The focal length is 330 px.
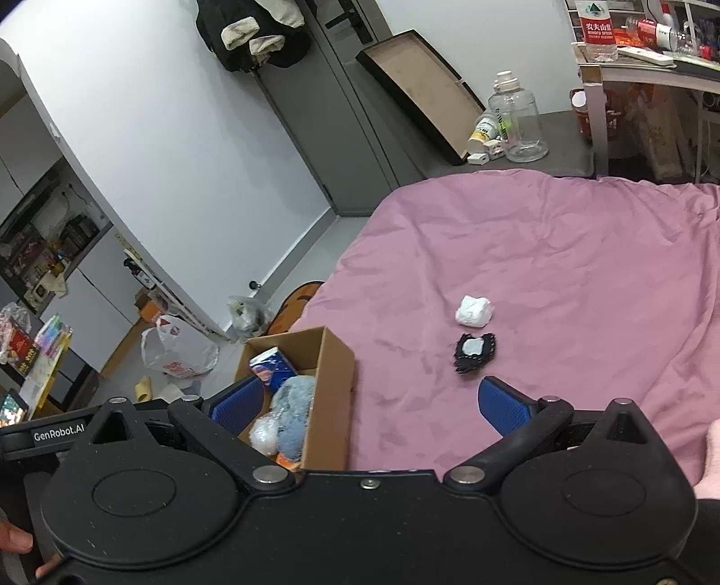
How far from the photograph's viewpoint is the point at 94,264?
1.74 m

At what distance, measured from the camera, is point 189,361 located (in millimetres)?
1312

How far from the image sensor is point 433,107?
81.4 cm

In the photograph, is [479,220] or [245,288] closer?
[479,220]

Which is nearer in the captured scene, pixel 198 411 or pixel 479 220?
pixel 198 411

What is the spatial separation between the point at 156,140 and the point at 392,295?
120.3cm

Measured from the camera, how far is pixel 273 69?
4.057ft

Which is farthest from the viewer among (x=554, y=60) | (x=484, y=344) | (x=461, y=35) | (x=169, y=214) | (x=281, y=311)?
(x=281, y=311)

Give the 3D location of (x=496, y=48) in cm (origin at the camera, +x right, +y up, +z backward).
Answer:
(39.3, 77.5, -78.3)

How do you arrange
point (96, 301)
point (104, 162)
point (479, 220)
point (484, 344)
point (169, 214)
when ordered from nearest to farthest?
point (484, 344), point (479, 220), point (104, 162), point (169, 214), point (96, 301)

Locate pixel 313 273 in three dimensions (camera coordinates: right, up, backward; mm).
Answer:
(-268, 113, -1584)

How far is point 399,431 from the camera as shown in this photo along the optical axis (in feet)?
1.28

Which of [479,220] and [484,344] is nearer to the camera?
[484,344]

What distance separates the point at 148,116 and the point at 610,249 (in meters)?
1.52

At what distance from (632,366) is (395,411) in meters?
0.30

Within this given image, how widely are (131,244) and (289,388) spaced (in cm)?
122.8

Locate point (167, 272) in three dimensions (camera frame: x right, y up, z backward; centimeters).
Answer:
(-83.5, 10.3, -120.4)

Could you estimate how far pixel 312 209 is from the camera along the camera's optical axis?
69.07 inches

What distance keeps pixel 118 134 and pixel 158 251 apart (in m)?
0.52

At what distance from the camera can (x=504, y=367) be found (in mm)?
376

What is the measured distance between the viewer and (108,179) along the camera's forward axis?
3.049ft

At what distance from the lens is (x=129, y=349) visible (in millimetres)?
1988

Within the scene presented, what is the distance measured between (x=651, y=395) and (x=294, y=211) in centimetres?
166.4
